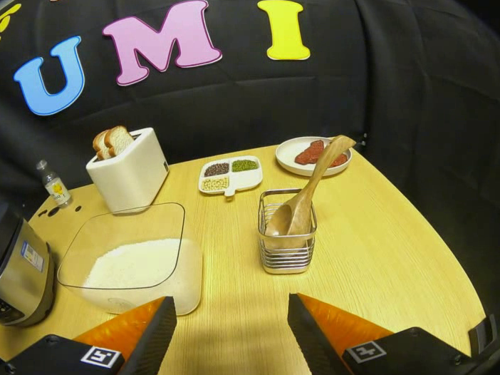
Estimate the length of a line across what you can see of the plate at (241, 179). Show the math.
True span: about 16.8 cm
Edges: (198, 182), (262, 171)
Apparent span = sqrt((262 - 198)^2 + (182 - 171)^2) = 65 px
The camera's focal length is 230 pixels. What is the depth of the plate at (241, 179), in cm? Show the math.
Depth = focal length * true span / apparent span = 230 * 16.8 / 65 = 59.4 cm
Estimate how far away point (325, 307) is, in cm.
11.2
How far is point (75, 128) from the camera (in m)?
0.67
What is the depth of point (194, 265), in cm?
31.8
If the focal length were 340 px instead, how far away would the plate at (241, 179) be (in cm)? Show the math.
Depth = focal length * true span / apparent span = 340 * 16.8 / 65 = 87.9 cm
